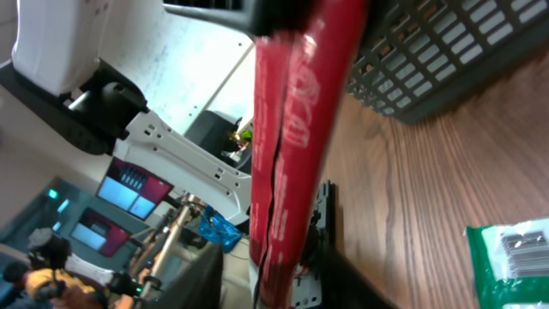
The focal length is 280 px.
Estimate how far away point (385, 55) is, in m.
0.40
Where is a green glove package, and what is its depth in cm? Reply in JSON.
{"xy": [509, 247], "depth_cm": 24.7}
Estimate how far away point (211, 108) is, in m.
2.83
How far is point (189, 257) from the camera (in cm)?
158.6
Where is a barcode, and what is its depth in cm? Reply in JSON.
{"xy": [527, 248], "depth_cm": 23.8}
